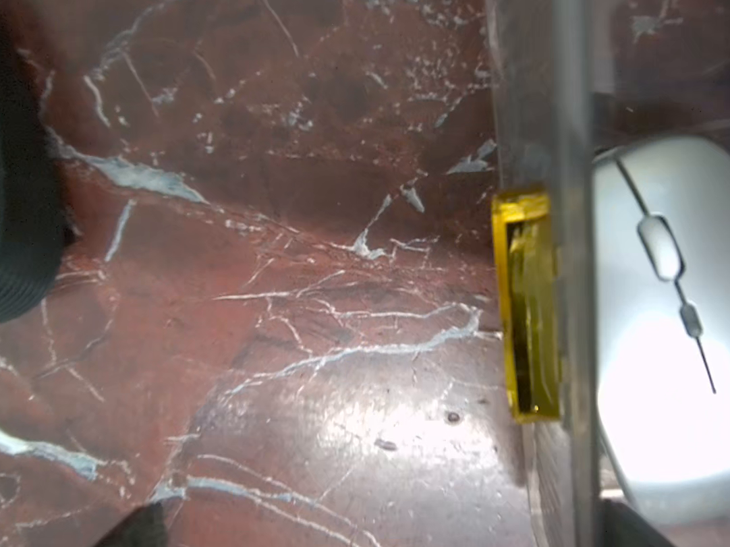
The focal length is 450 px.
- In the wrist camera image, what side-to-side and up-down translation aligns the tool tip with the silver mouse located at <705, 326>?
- Shift it 7.9 cm right and 2.6 cm up.
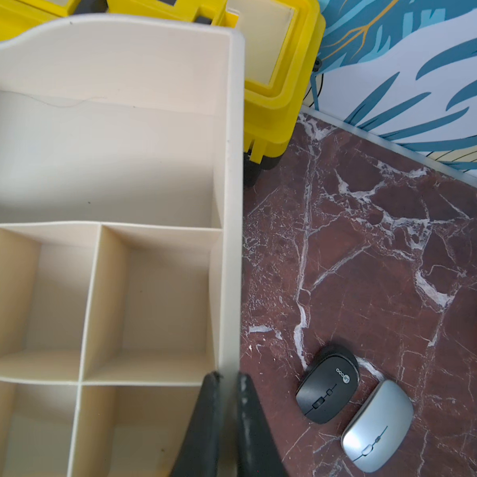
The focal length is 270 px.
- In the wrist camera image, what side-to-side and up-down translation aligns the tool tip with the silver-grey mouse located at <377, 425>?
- Shift it 19.7 cm right and 27.6 cm down.
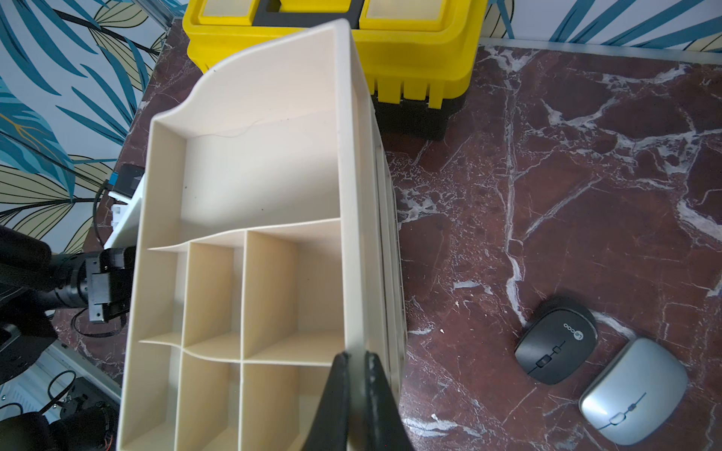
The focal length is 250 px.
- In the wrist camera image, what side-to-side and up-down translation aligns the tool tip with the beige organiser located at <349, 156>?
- Shift it 0.3 cm left and 6.5 cm up.
